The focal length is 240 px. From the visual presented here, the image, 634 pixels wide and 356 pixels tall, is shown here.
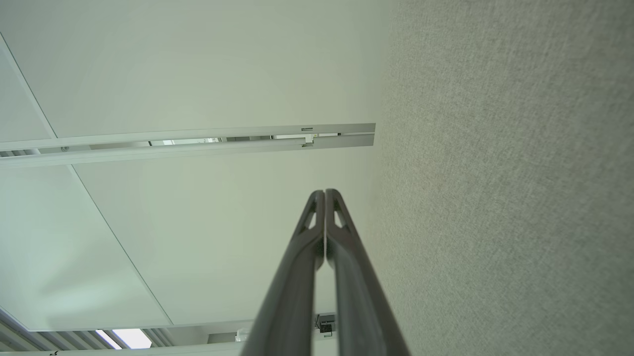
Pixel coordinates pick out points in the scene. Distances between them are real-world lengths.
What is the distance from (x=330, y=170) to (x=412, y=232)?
0.57 meters

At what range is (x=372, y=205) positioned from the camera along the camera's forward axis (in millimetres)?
449

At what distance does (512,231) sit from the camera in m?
0.15

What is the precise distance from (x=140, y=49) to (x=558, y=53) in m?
0.81

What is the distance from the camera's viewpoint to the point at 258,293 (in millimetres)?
1165

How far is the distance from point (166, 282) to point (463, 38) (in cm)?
134.0

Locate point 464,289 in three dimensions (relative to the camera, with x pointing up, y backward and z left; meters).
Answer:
(-0.091, -0.197, -0.119)

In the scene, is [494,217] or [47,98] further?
[47,98]

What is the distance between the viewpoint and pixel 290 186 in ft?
2.83

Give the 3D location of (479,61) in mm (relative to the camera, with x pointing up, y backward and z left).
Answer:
(82, -168, -112)

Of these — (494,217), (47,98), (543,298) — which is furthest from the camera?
(47,98)

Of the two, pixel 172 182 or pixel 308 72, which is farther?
pixel 172 182

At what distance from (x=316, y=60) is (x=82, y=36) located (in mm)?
602

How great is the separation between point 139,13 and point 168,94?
0.20 metres

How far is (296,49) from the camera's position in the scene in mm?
638

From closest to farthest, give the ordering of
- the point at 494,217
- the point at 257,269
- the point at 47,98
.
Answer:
the point at 494,217
the point at 47,98
the point at 257,269

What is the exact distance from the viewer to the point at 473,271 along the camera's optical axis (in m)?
0.18

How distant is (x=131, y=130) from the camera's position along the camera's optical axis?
722 millimetres

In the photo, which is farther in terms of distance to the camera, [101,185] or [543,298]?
[101,185]

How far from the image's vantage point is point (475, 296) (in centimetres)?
18.5

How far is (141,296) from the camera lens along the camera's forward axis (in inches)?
44.98

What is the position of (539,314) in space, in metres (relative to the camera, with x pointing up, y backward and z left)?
(-0.079, -0.136, -0.128)

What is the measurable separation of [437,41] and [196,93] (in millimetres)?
655
